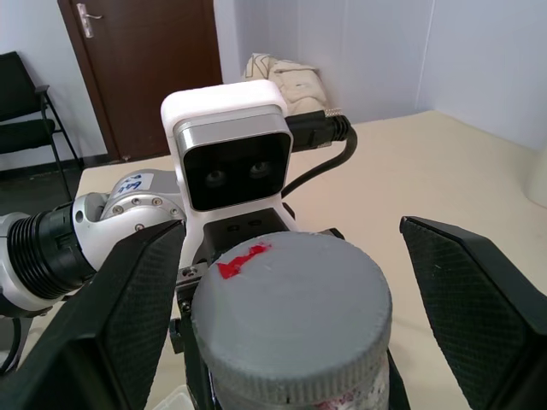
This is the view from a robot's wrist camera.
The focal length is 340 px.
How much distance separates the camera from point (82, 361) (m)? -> 0.054 meters
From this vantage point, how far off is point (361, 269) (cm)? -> 8.4 centimeters
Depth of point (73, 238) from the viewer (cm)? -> 20.7 centimeters
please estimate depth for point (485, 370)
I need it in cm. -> 6.6 centimeters
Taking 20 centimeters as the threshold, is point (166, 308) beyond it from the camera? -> no
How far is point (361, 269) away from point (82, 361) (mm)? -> 61 millimeters
